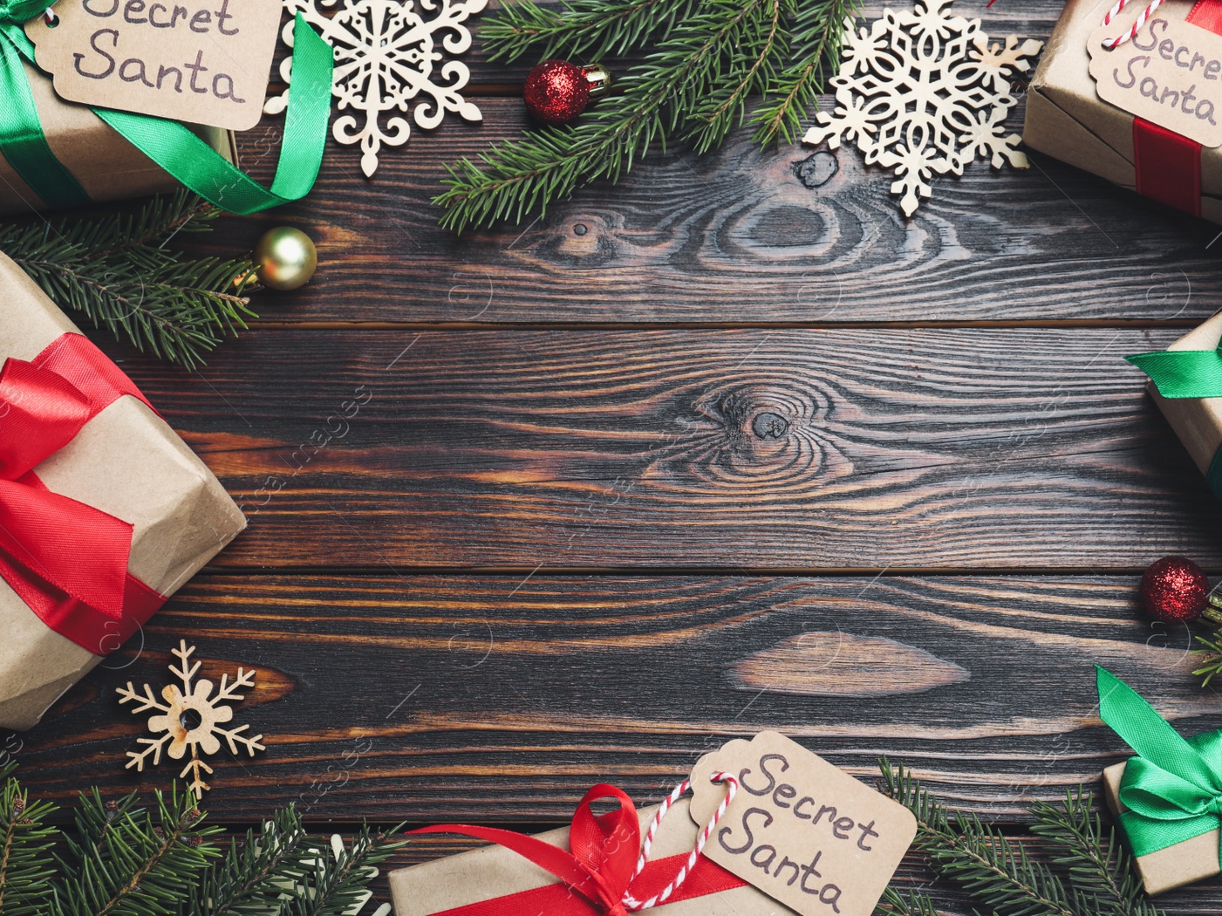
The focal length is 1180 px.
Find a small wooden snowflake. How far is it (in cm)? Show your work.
Pixel: (190, 719)
Endpoints: (128, 751), (254, 686)
Size in pixels = √((254 − 128)² + (751 − 686)²) = 142 px
True size ≈ 5.6 cm
Distance from the camera = focal length × true size ÷ size in pixels = 1180 × 5.6 ÷ 142 = 46.5 cm
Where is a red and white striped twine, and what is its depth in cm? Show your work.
Pixel: (693, 853)
Endpoints: (630, 910), (726, 774)
Size in pixels = √((726 − 630)² + (910 − 774)²) = 166 px
True size ≈ 5.7 cm
Distance from the camera = focal length × true size ÷ size in pixels = 1180 × 5.7 ÷ 166 = 40.5 cm
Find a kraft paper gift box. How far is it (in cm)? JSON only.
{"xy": [1206, 844], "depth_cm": 43.9}
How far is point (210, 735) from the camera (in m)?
0.461
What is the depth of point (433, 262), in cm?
48.8
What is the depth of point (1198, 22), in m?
0.453
